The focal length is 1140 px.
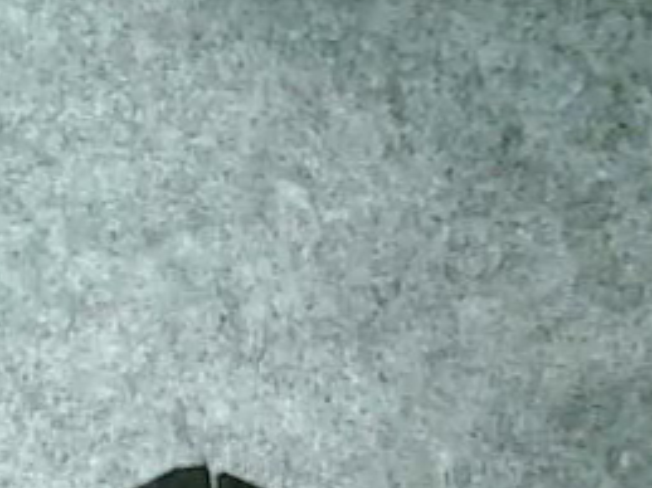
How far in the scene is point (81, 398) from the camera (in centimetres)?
19.8

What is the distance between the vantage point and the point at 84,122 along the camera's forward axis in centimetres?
17.9

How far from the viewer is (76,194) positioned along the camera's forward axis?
18.4 cm

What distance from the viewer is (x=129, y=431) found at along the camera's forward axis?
201 mm

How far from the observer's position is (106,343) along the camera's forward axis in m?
0.19

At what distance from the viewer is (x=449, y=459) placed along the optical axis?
21.0cm
